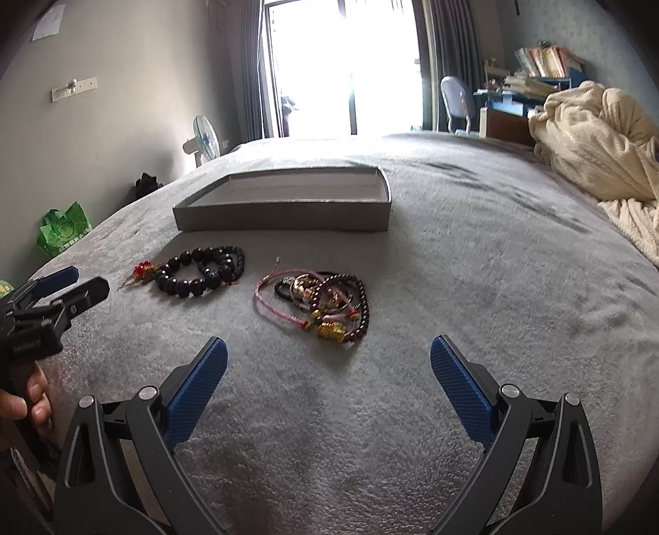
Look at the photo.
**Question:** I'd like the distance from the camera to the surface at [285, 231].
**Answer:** About 29.3 centimeters.

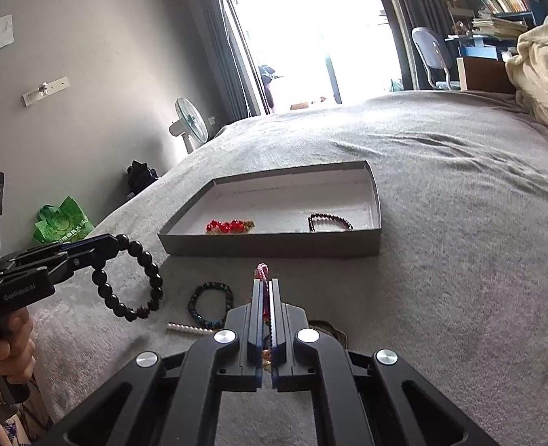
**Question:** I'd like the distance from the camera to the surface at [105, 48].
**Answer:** About 116.8 centimeters.

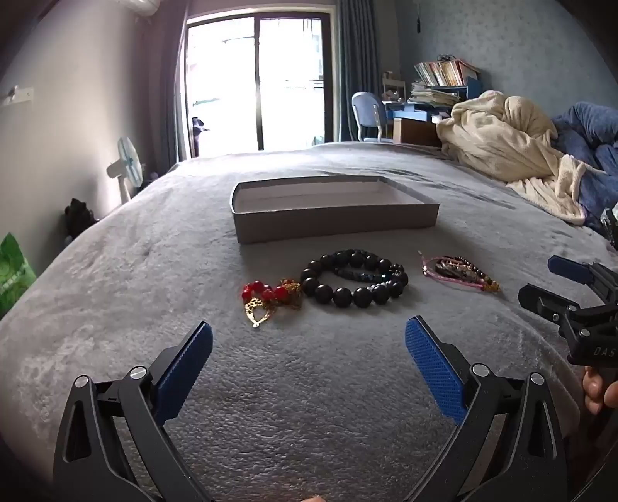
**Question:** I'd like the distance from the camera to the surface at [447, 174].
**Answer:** About 76.4 centimeters.

